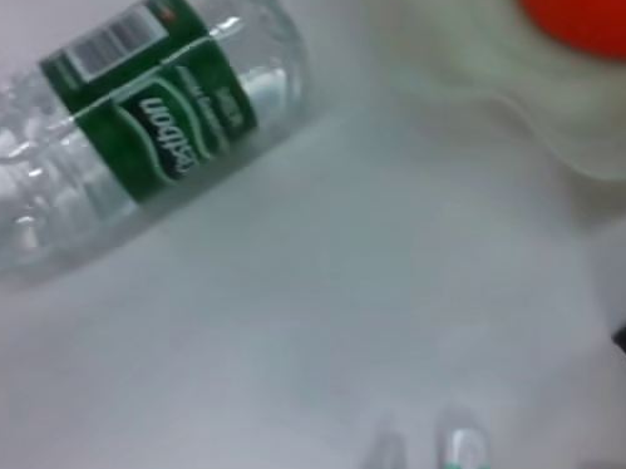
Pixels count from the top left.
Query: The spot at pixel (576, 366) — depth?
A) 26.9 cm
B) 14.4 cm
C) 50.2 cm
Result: A)
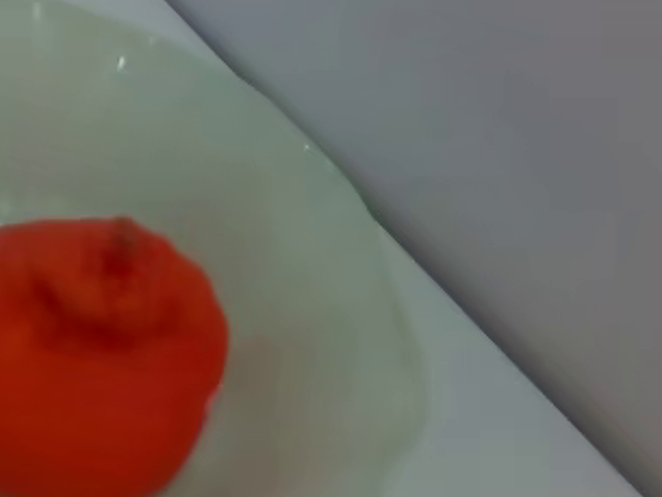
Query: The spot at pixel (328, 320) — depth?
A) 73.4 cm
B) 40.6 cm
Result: B)
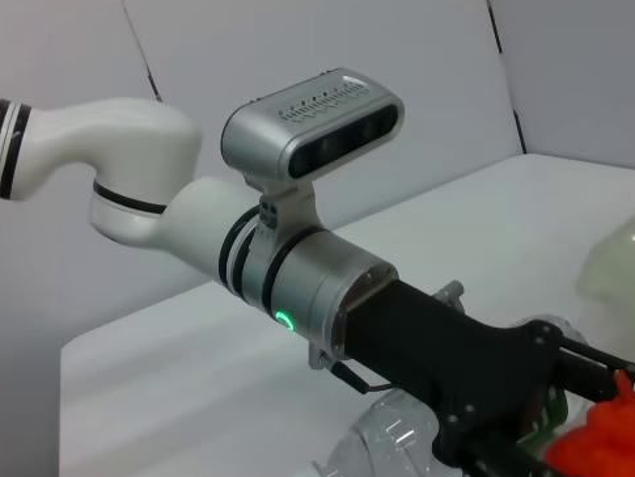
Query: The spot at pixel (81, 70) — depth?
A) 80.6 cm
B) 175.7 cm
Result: A)
